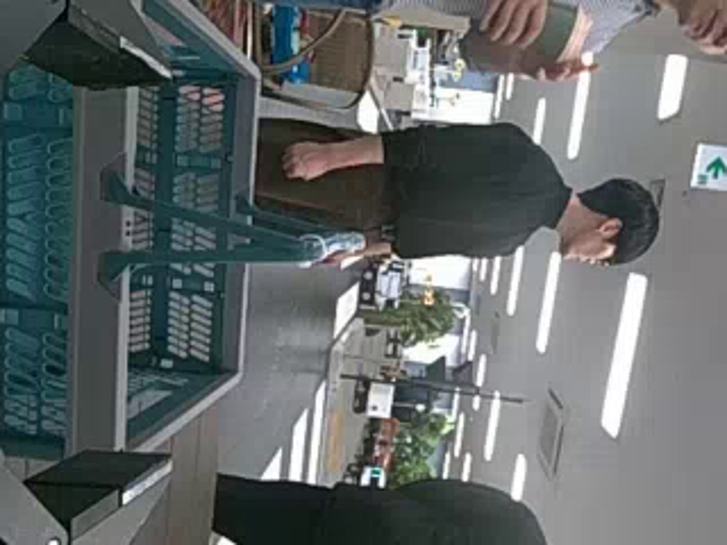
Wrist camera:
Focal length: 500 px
- Range to the surface at x=696, y=53? No need to be exact.
- 2.1 m.
- Range to the surface at x=210, y=448? No need to be exact.
- 0.9 m.
- Range to the surface at x=723, y=294? No need to be exact.
- 2.4 m.
- Range to the surface at x=725, y=262? No need to be exact.
- 2.5 m.
- Range to the surface at x=587, y=223? No need to be exact.
- 1.2 m.
- Range to the surface at x=78, y=219? No need to be exact.
- 0.3 m.
- What is the true 3D distance from the surface at x=725, y=262 to the surface at x=696, y=53? No need to be exact.
- 1.1 m.
- what depth is the surface at x=432, y=314 at
No need to be exact.
- 6.3 m.
